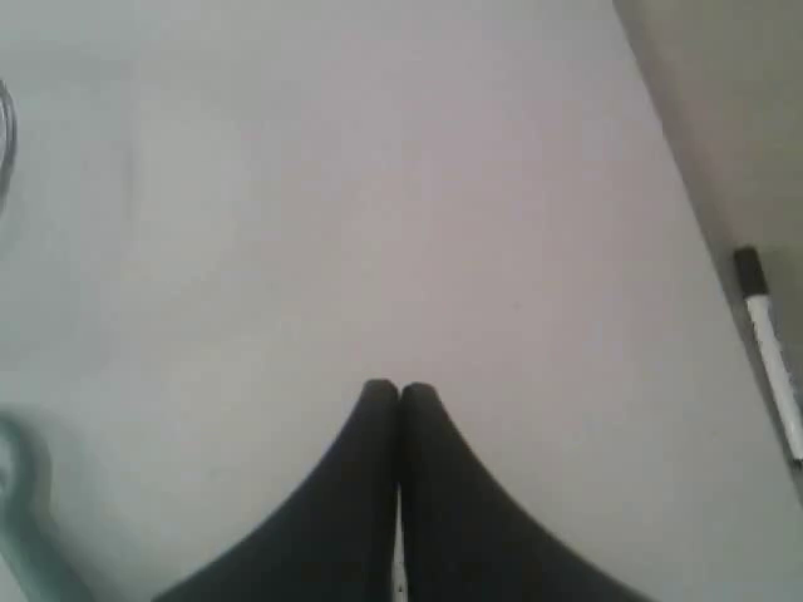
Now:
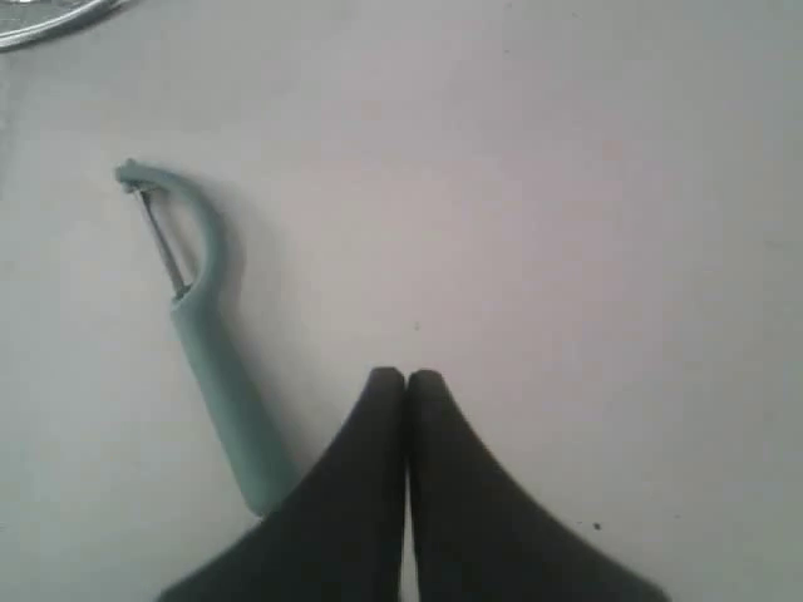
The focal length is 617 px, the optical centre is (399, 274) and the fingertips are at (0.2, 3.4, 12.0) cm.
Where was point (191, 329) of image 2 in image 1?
[5, 534]
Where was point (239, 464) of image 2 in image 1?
out of view
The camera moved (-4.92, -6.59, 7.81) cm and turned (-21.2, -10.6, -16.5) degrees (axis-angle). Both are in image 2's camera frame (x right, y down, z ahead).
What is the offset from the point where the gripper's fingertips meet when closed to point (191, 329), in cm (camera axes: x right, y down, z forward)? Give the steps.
Same point in image 1: (5, 534)
Lens distortion: small
Without the rotation = (5, 534) rotated by (21.2, 10.6, 16.5) degrees = (146, 194)
Parallax in y = 194 - 329 = -135 px
Pixels from centre = 194 - 274 = -80 px
Depth = (focal length · move down - pixels from centre · move ahead) / parallax = (617 · (-6.59) - (-80) · 7.81) / (-135) = (-4066.03 - (-624.8)) / (-135) = -3441.23 / (-135) = 25.5 cm
Right of the camera = (x - centre x) · depth / focal length = (191 - 399) · 25.5 / 617 = -8.6 cm
Down from the camera = (y - centre y) · depth / focal length = (329 - 274) · 25.5 / 617 = 2.3 cm
From the fingertips = (right, down, depth) - fingertips = (-8.6, 2.3, 25.5) - (0.2, 3.4, 12.0) = (-8.8, -1.1, 13.5) cm
Between the fingers? no
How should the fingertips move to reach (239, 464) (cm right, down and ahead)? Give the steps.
Same point in image 1: out of view, so can't triangulate
Estimated depth ≈ 25.3 cm
Right of the camera = (x - centre x) · depth / focal length = (239 - 399) · 25.3 / 617 = -6.6 cm
Down from the camera = (y - centre y) · depth / focal length = (464 - 274) · 25.3 / 617 = 7.8 cm
From the fingertips = (right, down, depth) - fingertips = (-6.6, 7.8, 25.3) - (0.2, 3.4, 12.0) = (-6.8, 4.4, 13.3) cm
Between the fingers? no
